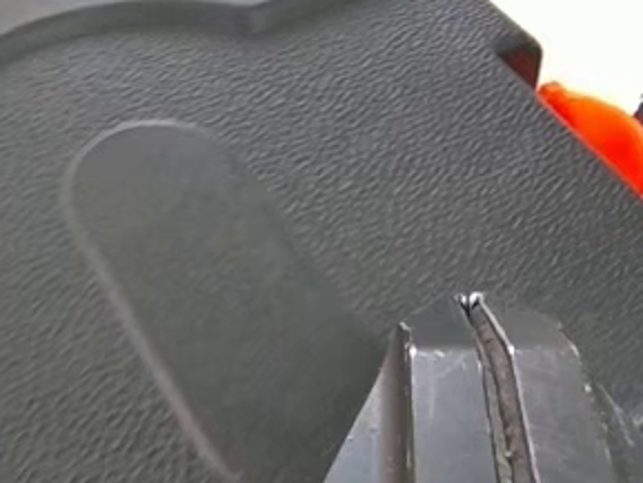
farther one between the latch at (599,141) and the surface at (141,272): the latch at (599,141)
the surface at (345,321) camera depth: 4 inches
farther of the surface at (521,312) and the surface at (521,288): the surface at (521,288)
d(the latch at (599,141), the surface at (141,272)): 3 inches
